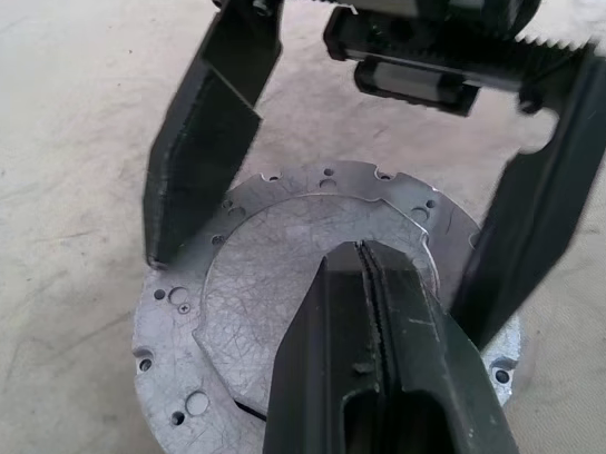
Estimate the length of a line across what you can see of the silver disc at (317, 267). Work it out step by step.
Physical size ≈ 9.3 cm
Edges: (149, 423), (414, 178)
Apparent size = sqrt((414 - 149)^2 + (423 - 178)^2) = 361 px
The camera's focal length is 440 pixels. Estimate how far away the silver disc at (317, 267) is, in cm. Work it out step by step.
Depth = focal length * physical size / apparent size = 440 * 9.3 / 361 = 11.3 cm
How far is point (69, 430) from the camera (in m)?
0.113
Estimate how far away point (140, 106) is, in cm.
18.9
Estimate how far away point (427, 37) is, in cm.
10.4
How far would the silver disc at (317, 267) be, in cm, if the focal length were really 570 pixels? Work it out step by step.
Depth = focal length * physical size / apparent size = 570 * 9.3 / 361 = 14.7 cm
